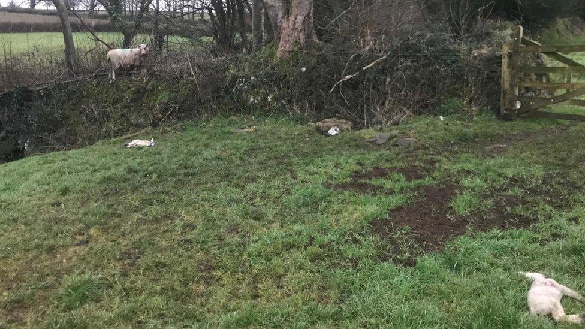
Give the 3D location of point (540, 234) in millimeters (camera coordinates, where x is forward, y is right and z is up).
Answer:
(4043, 2569, -719)

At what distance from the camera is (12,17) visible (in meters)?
26.0

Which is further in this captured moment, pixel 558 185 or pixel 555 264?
pixel 558 185

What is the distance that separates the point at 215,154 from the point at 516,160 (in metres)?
5.34

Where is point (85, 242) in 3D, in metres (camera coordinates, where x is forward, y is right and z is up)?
(4.45, -2.36, -0.89)

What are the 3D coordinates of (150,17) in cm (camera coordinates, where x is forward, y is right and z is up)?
(1648, -598, 619)

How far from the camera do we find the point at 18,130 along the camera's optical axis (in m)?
12.9

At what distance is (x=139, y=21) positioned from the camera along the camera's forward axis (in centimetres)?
1602

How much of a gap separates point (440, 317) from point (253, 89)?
934 centimetres

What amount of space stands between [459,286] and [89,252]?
3.67 m

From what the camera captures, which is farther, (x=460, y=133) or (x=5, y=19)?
(x=5, y=19)

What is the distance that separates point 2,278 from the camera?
3.78 m

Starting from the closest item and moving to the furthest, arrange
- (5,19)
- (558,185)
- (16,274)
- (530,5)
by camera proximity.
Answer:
(16,274) < (558,185) < (530,5) < (5,19)

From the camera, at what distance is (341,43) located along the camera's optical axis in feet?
36.9

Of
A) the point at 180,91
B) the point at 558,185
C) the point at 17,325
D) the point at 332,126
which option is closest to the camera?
the point at 17,325

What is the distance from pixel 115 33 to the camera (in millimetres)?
17906

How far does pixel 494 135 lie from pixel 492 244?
16.9 ft

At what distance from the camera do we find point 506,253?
3736 mm

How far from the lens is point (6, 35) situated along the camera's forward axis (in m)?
21.4

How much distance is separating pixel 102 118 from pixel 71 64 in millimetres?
3788

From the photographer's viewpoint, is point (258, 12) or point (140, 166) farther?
point (258, 12)

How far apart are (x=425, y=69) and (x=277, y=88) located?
404cm

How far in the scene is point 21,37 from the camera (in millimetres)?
21156
